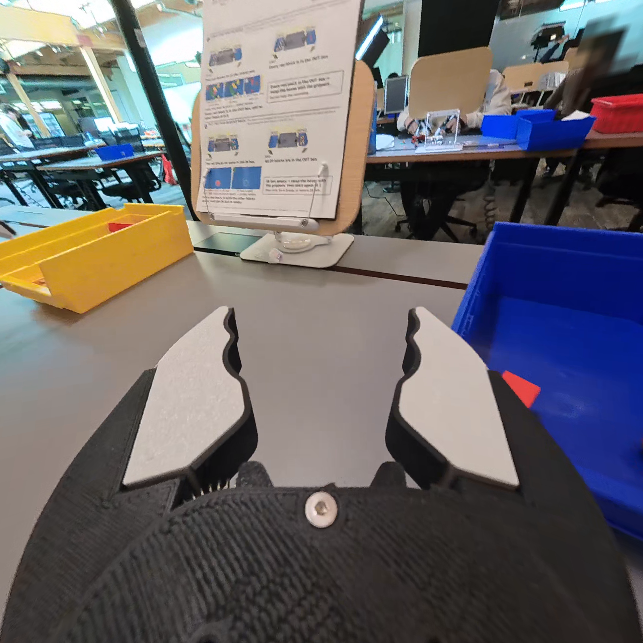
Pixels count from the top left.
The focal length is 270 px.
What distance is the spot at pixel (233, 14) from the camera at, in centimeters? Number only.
43.3

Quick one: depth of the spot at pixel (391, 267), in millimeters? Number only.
500

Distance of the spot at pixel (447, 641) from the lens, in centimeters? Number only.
3.7

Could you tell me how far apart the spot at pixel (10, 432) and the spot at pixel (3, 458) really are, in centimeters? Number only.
3.6

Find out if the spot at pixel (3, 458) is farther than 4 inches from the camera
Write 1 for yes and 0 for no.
1

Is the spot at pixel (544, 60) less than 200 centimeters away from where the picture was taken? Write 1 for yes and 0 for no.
0

